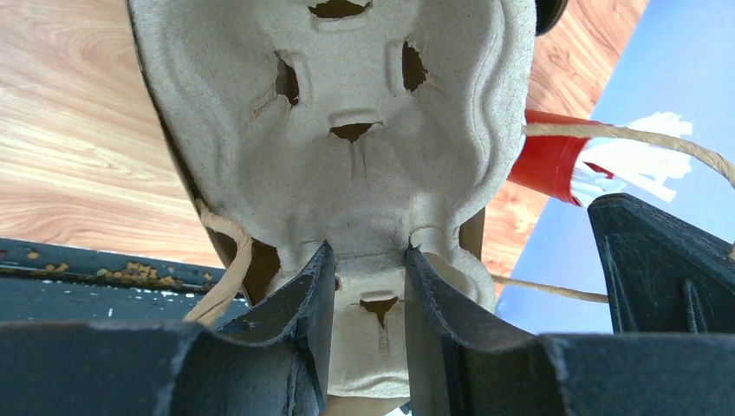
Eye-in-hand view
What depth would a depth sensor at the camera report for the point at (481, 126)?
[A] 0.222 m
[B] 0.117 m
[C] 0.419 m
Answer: B
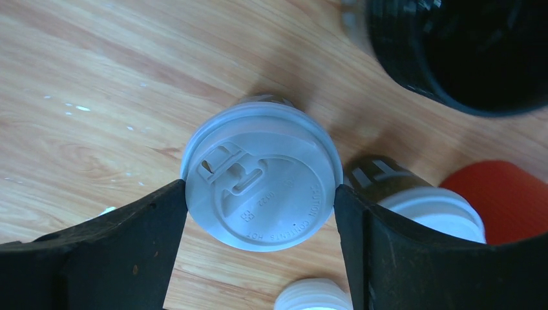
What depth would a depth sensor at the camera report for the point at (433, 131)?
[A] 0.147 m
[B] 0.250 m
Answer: B
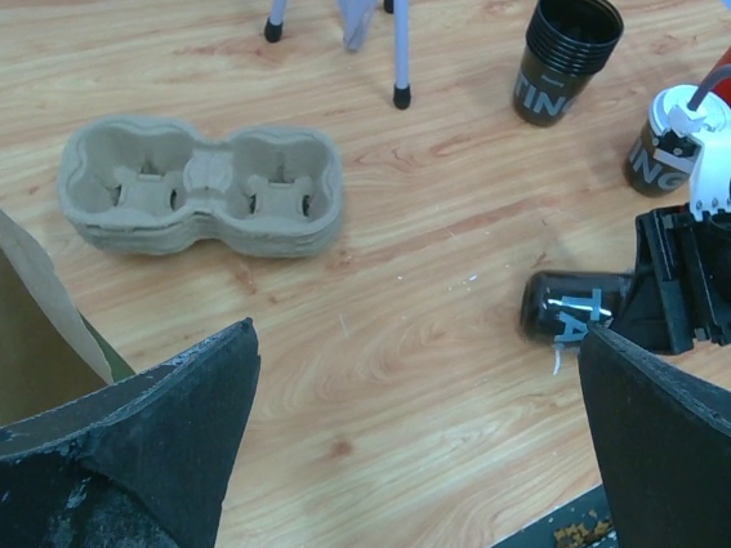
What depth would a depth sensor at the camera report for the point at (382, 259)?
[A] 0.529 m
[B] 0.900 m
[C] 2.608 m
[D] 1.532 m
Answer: A
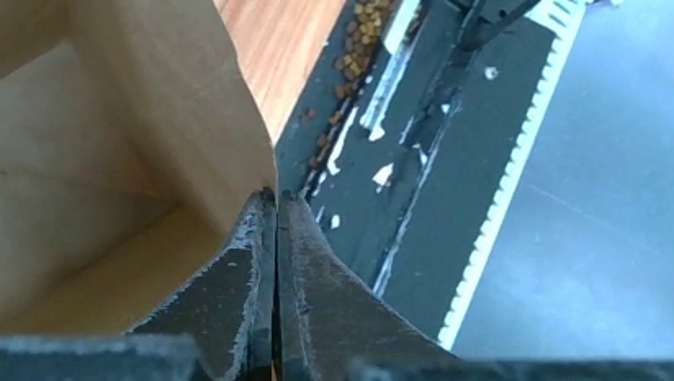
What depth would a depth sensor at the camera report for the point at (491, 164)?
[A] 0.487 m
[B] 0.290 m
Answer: A
